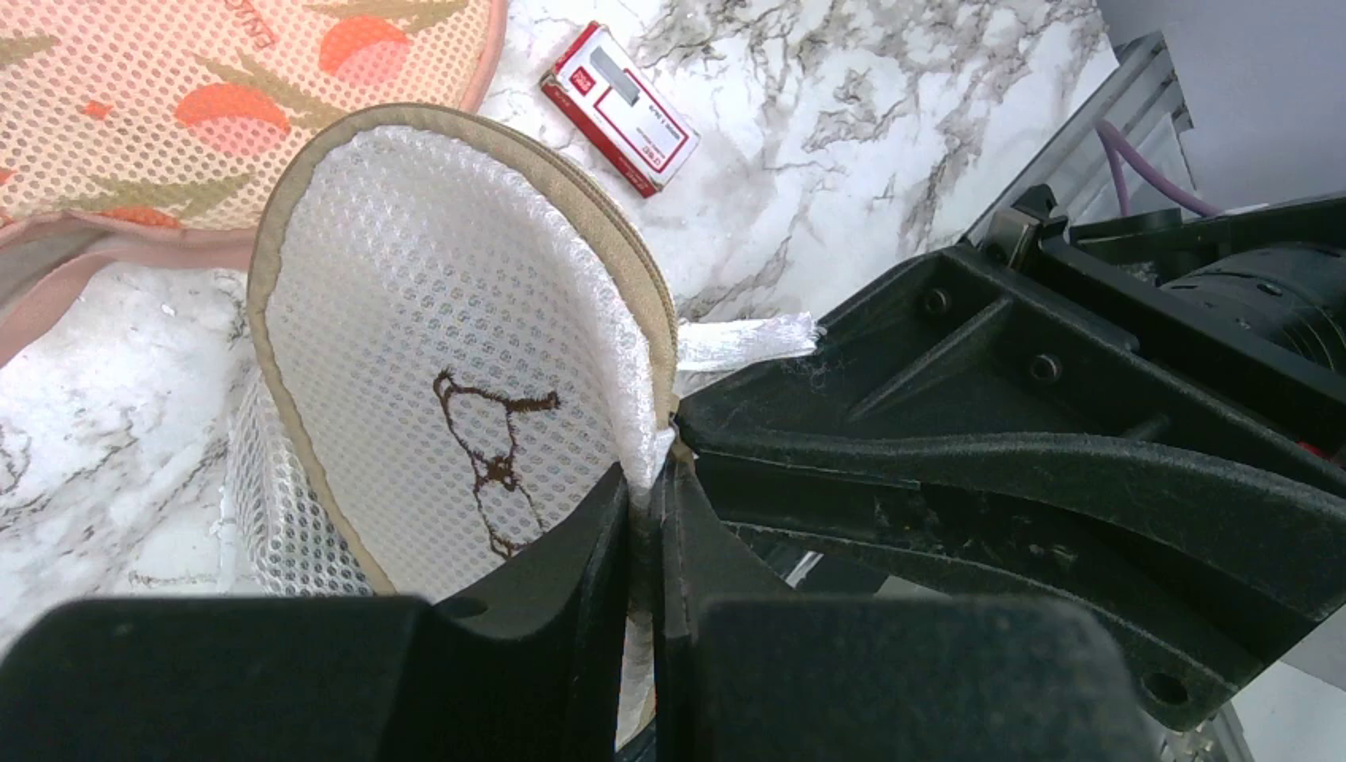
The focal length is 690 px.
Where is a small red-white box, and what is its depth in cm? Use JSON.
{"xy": [619, 108], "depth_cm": 31.2}
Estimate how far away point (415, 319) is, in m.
0.160
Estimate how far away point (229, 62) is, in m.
0.212
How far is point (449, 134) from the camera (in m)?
0.143
